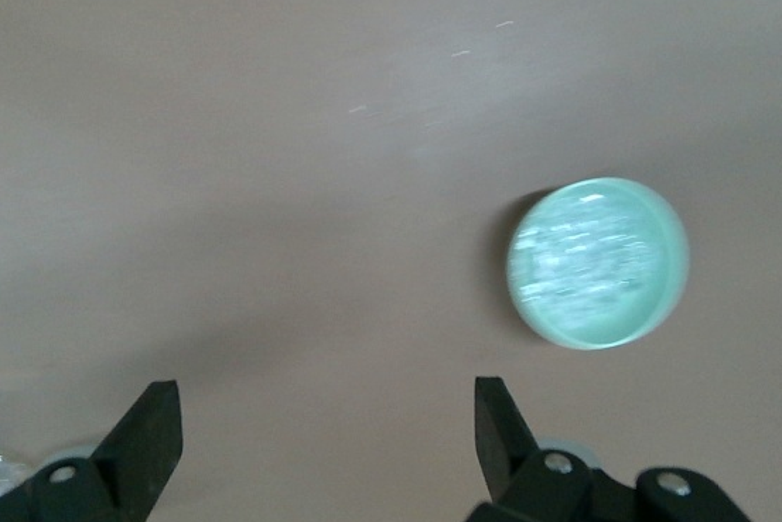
### depth from camera for the pale green bowl seen at (597, 253)
approx. 0.458 m

### In image terms, is the pale green bowl seen at (597, 253) left of the end effector?
no

